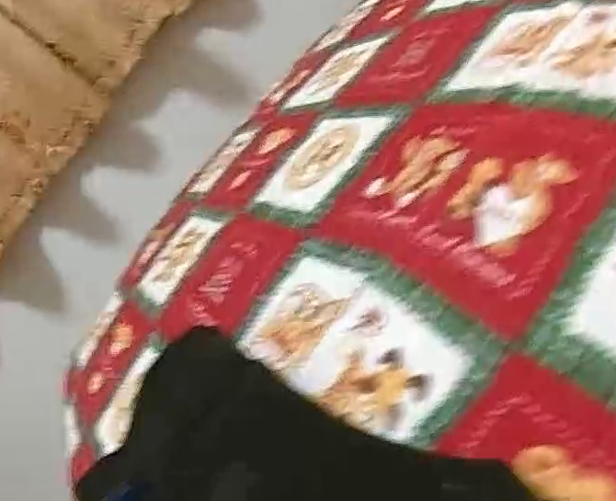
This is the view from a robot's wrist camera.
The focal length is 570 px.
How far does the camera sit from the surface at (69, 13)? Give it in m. Approximately 1.076 metres.
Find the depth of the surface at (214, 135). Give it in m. Approximately 1.358 metres.
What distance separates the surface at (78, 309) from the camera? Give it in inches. 51.3 inches, roughly.
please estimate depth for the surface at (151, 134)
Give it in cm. Maybe 129.6 centimetres.
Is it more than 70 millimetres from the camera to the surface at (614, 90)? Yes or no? yes
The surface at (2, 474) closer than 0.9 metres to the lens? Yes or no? no
